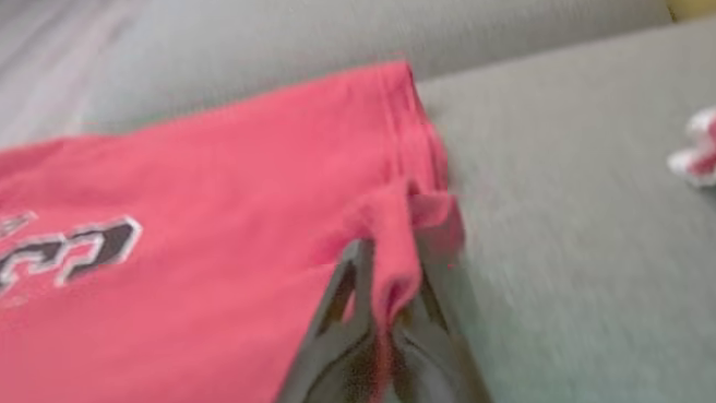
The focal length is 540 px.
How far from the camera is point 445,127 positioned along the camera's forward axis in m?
0.266

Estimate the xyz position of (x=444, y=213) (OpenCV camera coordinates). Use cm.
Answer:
(2.8, 0.4, 17.3)

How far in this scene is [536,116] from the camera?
25.5cm

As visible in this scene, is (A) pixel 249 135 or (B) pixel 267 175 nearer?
(B) pixel 267 175

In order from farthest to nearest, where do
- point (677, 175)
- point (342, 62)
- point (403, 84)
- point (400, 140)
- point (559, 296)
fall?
point (342, 62), point (403, 84), point (400, 140), point (677, 175), point (559, 296)

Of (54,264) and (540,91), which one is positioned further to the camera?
(540,91)

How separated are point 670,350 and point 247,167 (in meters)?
0.185

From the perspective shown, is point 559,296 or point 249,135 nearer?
point 559,296

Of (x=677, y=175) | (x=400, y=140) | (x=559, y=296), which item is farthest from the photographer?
(x=400, y=140)

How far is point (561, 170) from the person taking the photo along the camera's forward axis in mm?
216

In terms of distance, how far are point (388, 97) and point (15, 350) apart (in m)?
0.184

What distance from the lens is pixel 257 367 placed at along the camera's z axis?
0.454 ft

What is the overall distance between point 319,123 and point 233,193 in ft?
0.183

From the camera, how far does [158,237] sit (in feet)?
0.757

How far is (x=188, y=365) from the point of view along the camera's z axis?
0.479 ft

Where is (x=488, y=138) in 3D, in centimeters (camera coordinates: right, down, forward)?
(6.0, -2.9, 24.8)

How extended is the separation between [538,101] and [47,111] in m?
1.483

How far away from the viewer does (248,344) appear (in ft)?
0.470

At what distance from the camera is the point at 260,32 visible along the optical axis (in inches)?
19.37

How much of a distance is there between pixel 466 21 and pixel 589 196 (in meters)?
0.287

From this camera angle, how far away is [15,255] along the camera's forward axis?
25.5 cm

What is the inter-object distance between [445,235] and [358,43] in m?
0.320

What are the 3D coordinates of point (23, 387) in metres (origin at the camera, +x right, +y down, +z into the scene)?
(-0.099, 0.055, 0.161)
